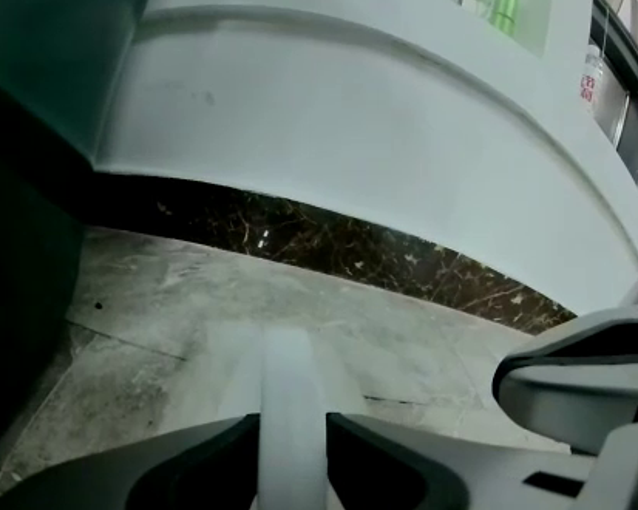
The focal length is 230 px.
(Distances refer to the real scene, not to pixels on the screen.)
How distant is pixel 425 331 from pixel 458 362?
0.198 ft

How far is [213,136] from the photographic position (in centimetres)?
28.8

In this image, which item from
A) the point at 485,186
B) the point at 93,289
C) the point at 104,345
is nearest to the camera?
the point at 104,345

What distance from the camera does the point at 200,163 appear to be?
0.297 m

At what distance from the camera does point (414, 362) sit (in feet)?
0.784

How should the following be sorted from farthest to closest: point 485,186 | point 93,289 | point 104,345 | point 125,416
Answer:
point 485,186 → point 93,289 → point 104,345 → point 125,416

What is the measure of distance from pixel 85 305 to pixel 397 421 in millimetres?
321

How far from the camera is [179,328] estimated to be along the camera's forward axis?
0.186 meters

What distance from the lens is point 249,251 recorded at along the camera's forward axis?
341 mm

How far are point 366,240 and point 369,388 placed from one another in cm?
20.9

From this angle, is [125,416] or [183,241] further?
[183,241]

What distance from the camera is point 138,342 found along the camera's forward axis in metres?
0.156

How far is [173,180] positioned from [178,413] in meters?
0.299

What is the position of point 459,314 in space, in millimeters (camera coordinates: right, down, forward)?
(256, 98, 384)

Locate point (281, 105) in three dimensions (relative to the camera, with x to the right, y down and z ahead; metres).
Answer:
(-0.043, -0.192, 0.281)

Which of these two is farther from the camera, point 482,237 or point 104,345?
point 482,237

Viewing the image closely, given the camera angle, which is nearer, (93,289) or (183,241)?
(93,289)

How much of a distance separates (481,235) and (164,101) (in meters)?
0.501

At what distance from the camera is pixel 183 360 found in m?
0.157

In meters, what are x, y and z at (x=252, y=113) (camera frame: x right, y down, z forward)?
(-0.080, -0.186, 0.281)

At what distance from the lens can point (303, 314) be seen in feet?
0.847

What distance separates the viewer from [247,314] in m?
0.231

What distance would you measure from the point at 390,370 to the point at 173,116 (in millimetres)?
416
